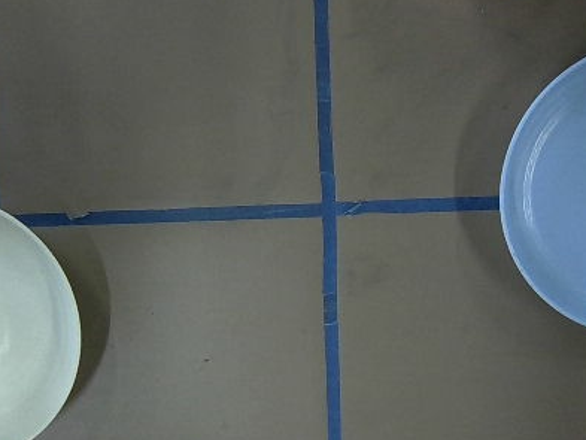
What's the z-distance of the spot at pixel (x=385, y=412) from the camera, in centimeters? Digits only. 51.3
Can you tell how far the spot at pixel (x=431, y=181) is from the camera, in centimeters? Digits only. 49.5
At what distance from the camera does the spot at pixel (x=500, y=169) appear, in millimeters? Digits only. 494
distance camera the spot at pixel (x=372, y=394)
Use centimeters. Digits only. 51.2
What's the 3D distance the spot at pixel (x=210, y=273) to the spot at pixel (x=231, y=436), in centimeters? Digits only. 12.5
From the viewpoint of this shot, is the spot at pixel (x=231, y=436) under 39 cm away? no
